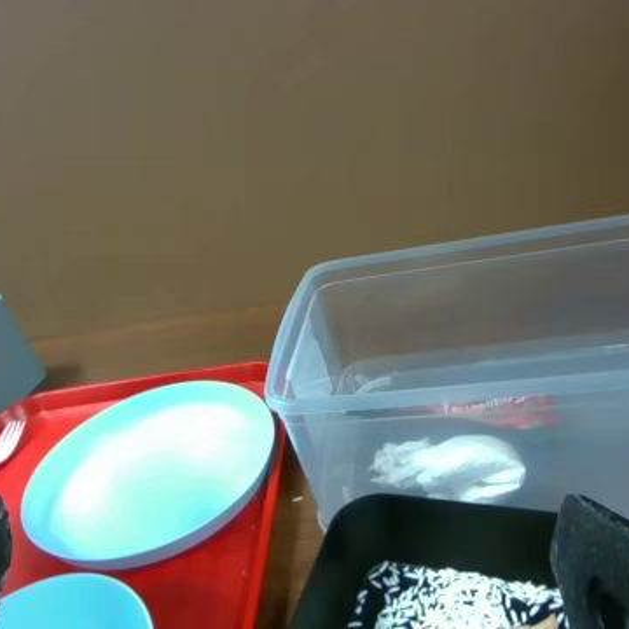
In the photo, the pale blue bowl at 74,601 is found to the left of the gripper.
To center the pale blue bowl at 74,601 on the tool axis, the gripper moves 0.10 meters to the left and 0.18 meters down.
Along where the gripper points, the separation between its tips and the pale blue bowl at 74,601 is 0.12 meters.
